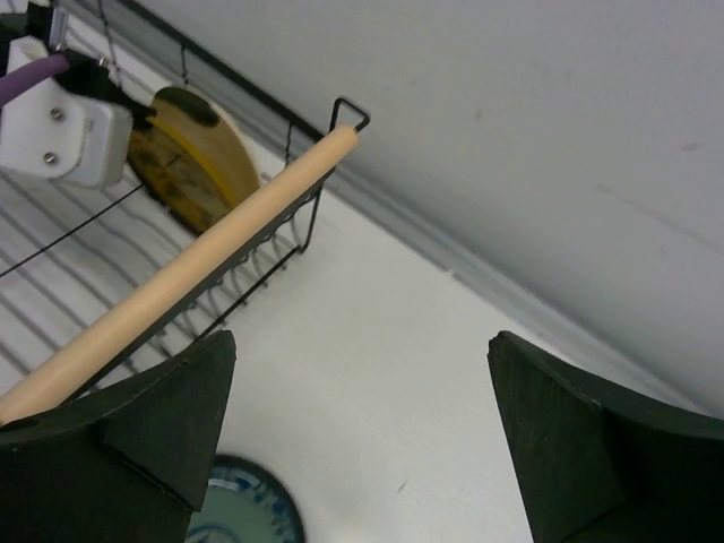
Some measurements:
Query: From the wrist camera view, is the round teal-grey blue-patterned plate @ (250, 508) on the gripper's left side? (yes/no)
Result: Yes
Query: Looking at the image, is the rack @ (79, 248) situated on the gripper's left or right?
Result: It's left for the rack @ (79, 248).
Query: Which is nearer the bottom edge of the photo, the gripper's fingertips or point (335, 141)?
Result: The gripper's fingertips are closer to the bottom edge than point (335, 141).
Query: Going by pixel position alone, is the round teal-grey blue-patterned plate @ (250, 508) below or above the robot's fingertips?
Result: In the picture, the round teal-grey blue-patterned plate @ (250, 508) is below the robot's fingertips.
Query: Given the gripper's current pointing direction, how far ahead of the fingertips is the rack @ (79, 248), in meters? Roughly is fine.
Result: Still 0.23 m.
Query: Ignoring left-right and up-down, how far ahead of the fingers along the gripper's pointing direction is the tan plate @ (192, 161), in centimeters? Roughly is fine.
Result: Estimated 26 cm.
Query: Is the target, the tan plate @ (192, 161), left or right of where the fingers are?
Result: left
